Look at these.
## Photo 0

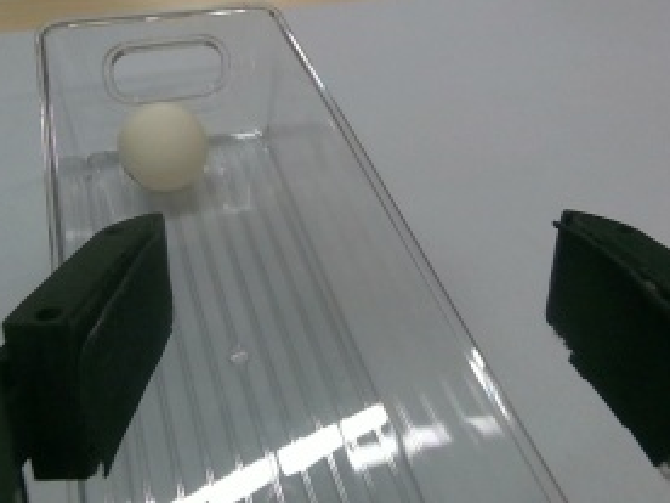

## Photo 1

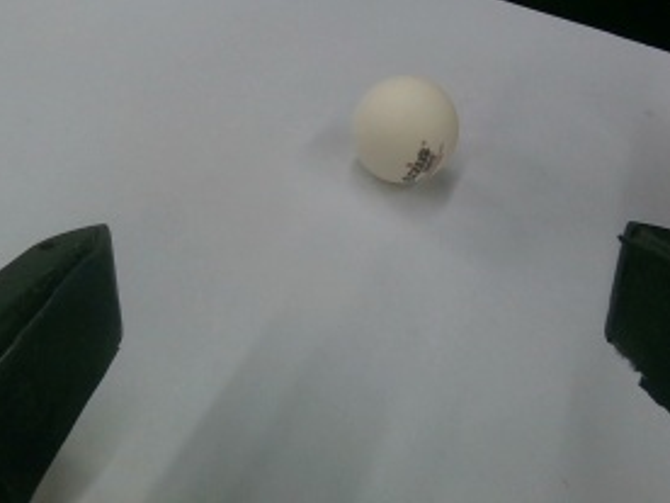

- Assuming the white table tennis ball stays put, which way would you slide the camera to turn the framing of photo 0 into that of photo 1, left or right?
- left
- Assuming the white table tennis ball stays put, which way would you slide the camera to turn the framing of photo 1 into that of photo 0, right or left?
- right
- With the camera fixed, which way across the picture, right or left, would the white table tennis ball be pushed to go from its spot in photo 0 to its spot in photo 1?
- right
